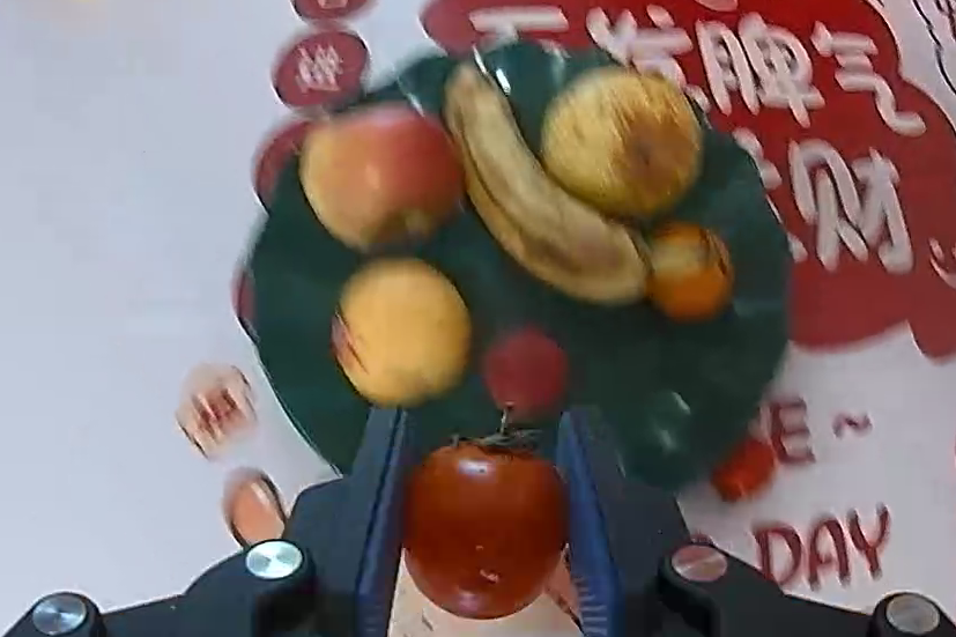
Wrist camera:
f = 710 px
Question: In a nearest-first ordering of the apple and the red tomato at (484, 531) by distance from the camera, would placing the red tomato at (484, 531) first be correct or wrong?
Answer: correct

Question: Using a camera frame where z increases straight out from the lens, is the z value of the banana smaller than that of the red tomato at (484, 531)?
Answer: no

Question: If the wrist rolled 180 degrees so the camera is upside down, would the small tomato at (745, 467) show up to the right or left of the banana?
Answer: left

Question: Hit the tangerine at (693, 265) from its left side, as seen in the image: would it move toward the picture's middle?
Answer: no

Question: After a 180-degree roll of the camera about its lens axis, is the tangerine at (693, 265) pictured to the left or right of the banana?
Answer: left

Question: A vertical line starts at the photo's centre and slides sideways. To cross the green plate at (710, 380) before reaching a side edge, which way should it slide, right or left?
Answer: right

